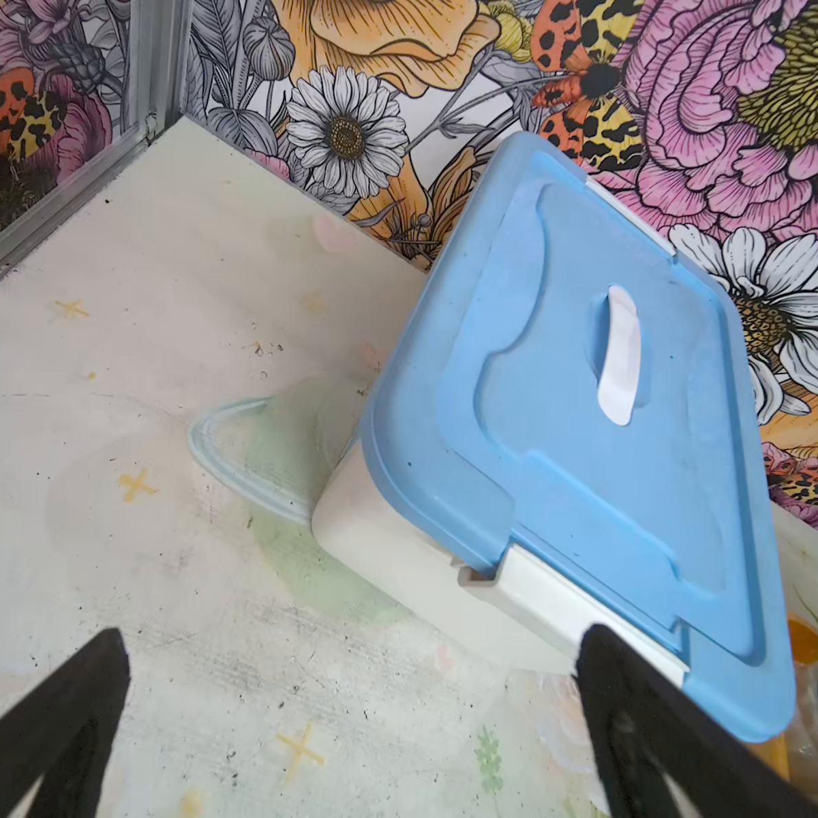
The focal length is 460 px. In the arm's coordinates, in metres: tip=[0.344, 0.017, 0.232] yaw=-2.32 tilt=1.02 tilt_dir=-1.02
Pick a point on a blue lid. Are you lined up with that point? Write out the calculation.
Blue lid: at (503, 455)
Going straight down, the gripper lands at: (211, 660)
Offset right in the image ≈ 0.093 m
Offset up in the image ≈ 0.075 m
Image right, in the arm's axes = (cos(yaw), sin(yaw)) = (cos(-2.32), sin(-2.32)) = (-0.681, -0.732)
Image up, in the arm's axes = (-sin(yaw), cos(yaw)) = (0.732, -0.681)
Move = offset right × image right + offset up × image up = 0.093 × (-0.681, -0.732) + 0.075 × (0.732, -0.681) = (-0.008, -0.119) m
Goal = tip + move = (0.344, 0.017) + (-0.008, -0.119) = (0.336, -0.102) m
Length of the move = √((-0.008)² + (-0.119)²) = 0.119 m
Lined up (within 0.02 m)? 0.119 ≥ 0.02, so no
